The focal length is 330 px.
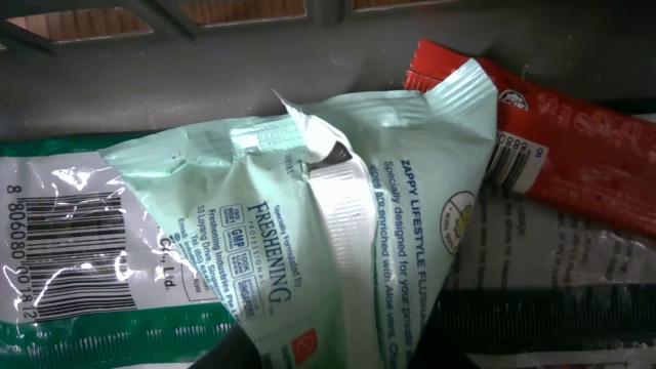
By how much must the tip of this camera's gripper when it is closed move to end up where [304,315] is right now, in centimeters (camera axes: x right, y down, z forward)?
(-0.4, -0.8, -2.9)

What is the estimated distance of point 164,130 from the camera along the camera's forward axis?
0.09 meters

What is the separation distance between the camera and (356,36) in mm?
89

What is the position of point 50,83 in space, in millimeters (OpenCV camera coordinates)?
(-77, -28, 90)

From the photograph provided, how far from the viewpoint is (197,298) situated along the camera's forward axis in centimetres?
9.8

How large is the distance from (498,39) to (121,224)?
0.12 meters

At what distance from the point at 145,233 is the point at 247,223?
0.05m

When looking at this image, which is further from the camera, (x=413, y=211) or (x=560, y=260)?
(x=560, y=260)

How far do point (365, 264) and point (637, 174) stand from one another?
0.08 m

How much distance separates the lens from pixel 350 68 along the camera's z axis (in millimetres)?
90

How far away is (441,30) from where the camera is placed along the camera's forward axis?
0.290ft

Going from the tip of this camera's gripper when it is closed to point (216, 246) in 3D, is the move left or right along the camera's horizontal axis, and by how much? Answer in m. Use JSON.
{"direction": "left", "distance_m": 0.022}

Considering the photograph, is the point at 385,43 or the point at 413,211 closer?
the point at 413,211

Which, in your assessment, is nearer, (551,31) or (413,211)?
(413,211)

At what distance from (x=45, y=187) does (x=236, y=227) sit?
6.9cm

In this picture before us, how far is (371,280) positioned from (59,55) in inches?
3.95

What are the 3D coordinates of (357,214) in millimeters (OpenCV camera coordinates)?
(5, 6, 68)

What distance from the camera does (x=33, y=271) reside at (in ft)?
0.32

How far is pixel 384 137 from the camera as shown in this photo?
7.6 centimetres

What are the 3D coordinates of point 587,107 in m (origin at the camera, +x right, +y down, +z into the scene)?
(0.066, -0.020, 0.085)

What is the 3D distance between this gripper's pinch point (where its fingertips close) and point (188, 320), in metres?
0.04

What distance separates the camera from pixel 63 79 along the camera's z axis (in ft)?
0.30

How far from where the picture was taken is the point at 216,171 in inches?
3.07
